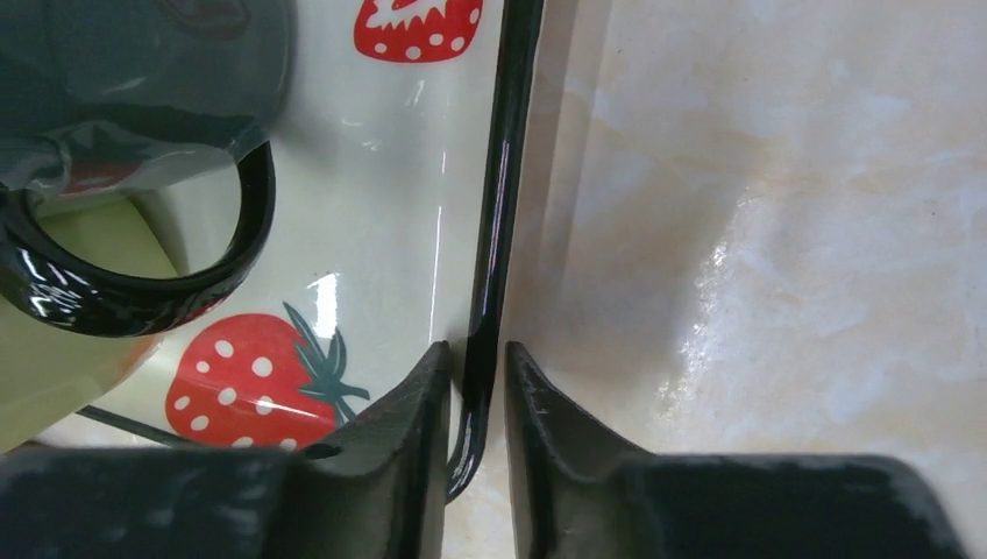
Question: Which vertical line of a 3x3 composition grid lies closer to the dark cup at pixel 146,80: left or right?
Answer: left

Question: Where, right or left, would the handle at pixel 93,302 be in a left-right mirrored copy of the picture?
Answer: right

